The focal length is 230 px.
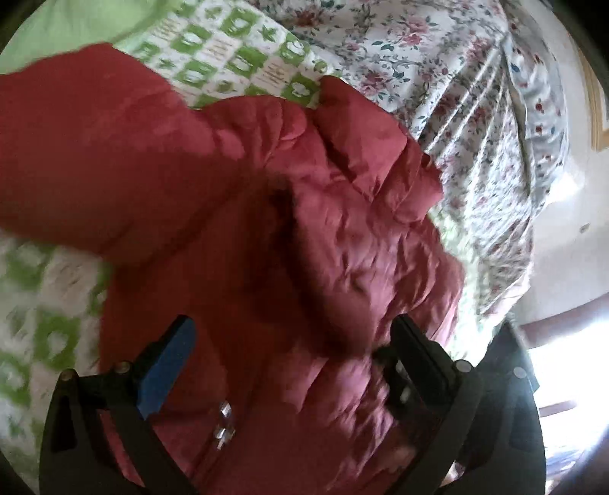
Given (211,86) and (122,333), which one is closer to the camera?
(122,333)

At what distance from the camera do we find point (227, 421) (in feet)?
0.419

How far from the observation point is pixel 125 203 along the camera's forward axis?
109 mm

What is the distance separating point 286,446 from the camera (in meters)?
0.146

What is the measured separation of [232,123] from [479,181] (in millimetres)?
540

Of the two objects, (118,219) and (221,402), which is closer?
(118,219)

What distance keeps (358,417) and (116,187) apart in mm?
297

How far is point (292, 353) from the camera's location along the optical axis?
0.533ft

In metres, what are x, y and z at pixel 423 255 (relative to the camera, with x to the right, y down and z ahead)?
(0.148, 0.007, 0.238)

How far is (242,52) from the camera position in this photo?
211mm

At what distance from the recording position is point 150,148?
11.4 centimetres

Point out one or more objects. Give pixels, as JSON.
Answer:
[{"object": "red jacket", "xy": [343, 236]}]

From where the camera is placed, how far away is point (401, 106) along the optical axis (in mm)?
289

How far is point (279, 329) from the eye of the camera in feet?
0.527

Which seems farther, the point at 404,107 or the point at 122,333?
the point at 404,107

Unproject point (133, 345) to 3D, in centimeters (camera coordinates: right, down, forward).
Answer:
(-9.5, 5.7, 10.7)

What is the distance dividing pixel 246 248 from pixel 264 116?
133 millimetres
